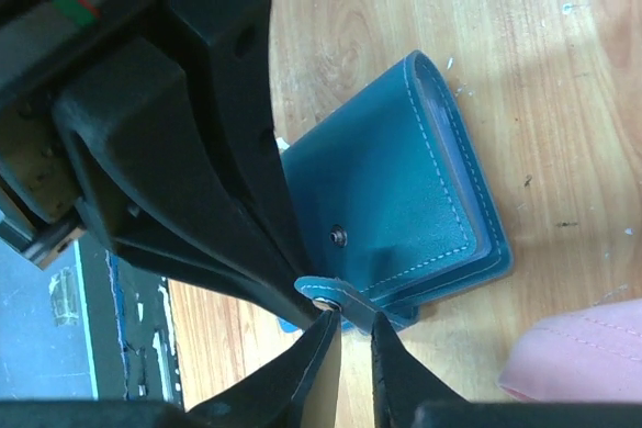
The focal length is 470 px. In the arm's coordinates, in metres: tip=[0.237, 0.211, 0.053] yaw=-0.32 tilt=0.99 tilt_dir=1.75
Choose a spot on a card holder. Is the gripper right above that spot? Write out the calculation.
Card holder: pixel (401, 225)
Where the gripper would land: (406, 310)
Offset right in the image ≈ 0.008 m
Offset up in the image ≈ 0.031 m
Image right, in the arm's axes = (cos(yaw), sin(yaw)) = (cos(-0.32), sin(-0.32)) = (0.949, -0.315)
Image up, in the arm's axes = (-sin(yaw), cos(yaw)) = (0.315, 0.949)
Move = offset right × image right + offset up × image up = 0.008 × (0.949, -0.315) + 0.031 × (0.315, 0.949) = (0.017, 0.027) m
New position = tip + move = (0.237, 0.211) + (0.017, 0.027) = (0.254, 0.238) m
Distance to move = √(0.017² + 0.027²) = 0.032 m
Lined up (within 0.02 m)? 0.032 ≥ 0.02, so no
